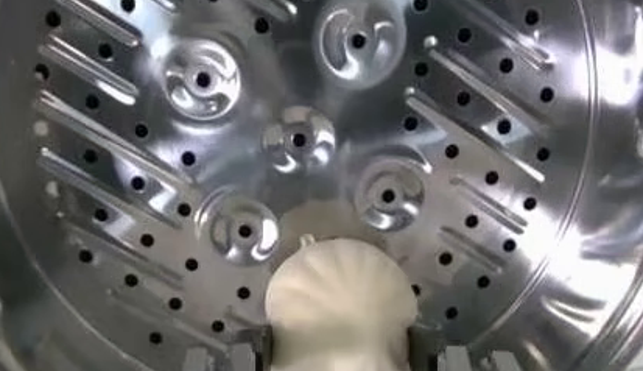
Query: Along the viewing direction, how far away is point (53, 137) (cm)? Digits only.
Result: 23.4
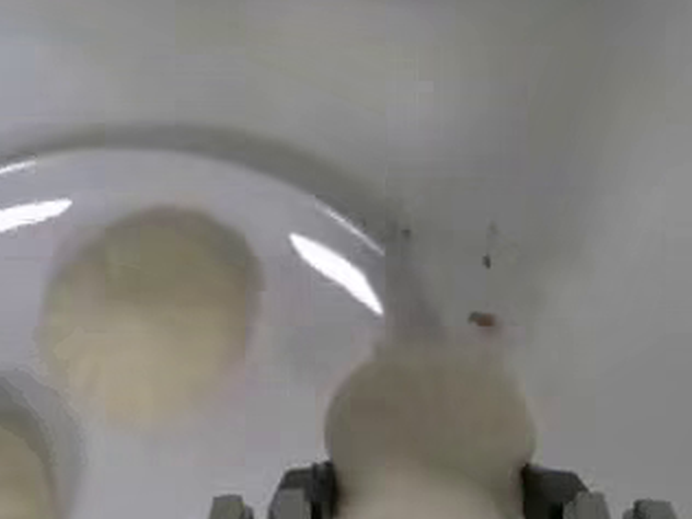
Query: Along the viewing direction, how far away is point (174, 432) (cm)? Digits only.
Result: 32.4
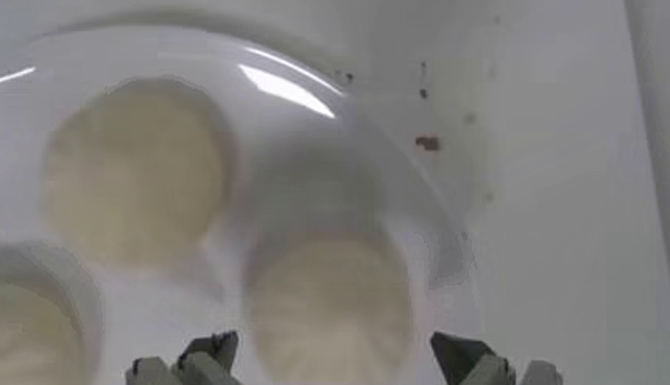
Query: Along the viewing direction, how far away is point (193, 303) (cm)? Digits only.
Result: 24.4
